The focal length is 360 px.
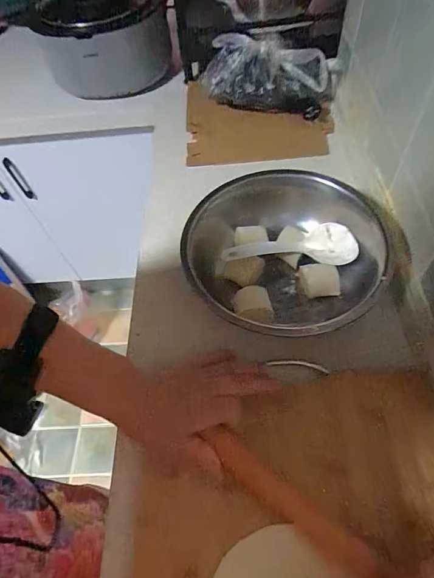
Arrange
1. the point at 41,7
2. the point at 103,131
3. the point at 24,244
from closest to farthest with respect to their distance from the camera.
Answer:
1. the point at 103,131
2. the point at 41,7
3. the point at 24,244

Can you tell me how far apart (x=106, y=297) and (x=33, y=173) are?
0.640 metres

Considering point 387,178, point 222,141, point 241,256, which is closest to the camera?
point 241,256

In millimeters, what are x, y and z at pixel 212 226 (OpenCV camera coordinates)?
(-6, -87, 506)

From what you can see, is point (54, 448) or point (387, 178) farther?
point (54, 448)

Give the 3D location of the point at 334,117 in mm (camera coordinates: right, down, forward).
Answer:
(232, -339, 714)

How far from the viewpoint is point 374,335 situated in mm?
453

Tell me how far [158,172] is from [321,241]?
613mm

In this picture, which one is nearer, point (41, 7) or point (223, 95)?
point (223, 95)

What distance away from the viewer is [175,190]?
1061 millimetres

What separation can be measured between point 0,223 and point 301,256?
995 millimetres

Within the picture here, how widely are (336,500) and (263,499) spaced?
0.239 feet

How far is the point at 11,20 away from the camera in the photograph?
1039 millimetres

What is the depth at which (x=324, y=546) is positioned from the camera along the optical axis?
13.13 inches

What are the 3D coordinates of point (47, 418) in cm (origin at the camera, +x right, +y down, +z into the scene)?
(-56.5, 43.1, 120.4)

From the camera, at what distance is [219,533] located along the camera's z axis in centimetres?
34.7

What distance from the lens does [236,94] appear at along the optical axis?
0.712m

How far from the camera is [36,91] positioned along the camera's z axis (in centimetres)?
87.3

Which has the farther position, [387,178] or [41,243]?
[41,243]

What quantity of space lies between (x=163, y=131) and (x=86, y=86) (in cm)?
23.2

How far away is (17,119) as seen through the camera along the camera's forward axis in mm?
930

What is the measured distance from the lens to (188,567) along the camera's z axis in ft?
1.108

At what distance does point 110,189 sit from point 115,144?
18.4 centimetres
